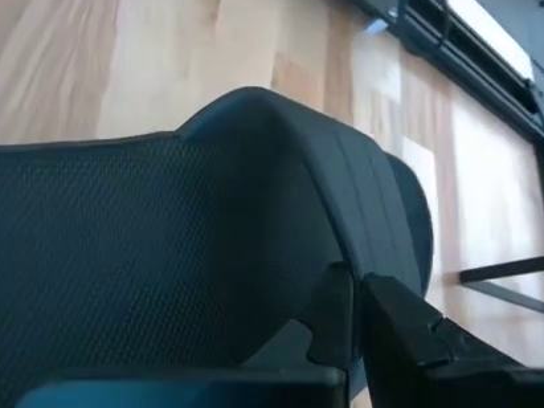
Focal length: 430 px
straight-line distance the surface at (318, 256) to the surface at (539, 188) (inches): 18.9
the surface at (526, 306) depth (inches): 15.7
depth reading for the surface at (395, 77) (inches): 14.5
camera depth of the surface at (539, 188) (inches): 19.7
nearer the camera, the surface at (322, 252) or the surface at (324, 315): surface at (324, 315)
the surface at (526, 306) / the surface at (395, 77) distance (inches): 10.1
